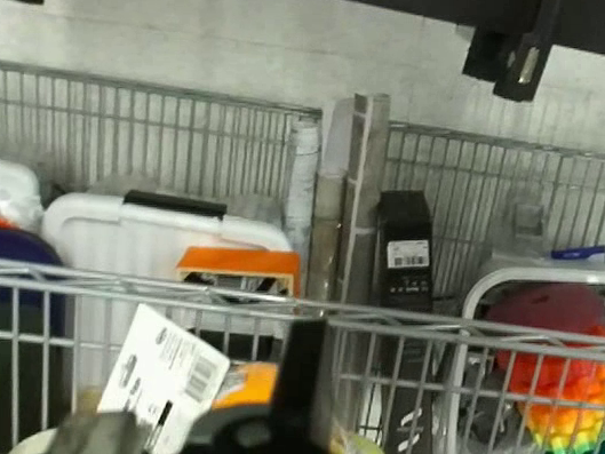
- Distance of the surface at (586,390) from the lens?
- 0.943 meters
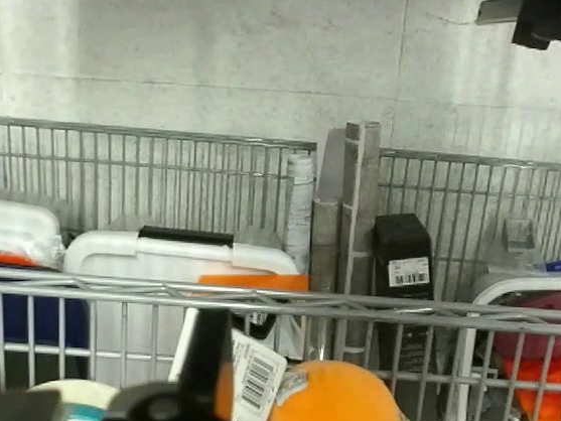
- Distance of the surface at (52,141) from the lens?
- 1.102 meters
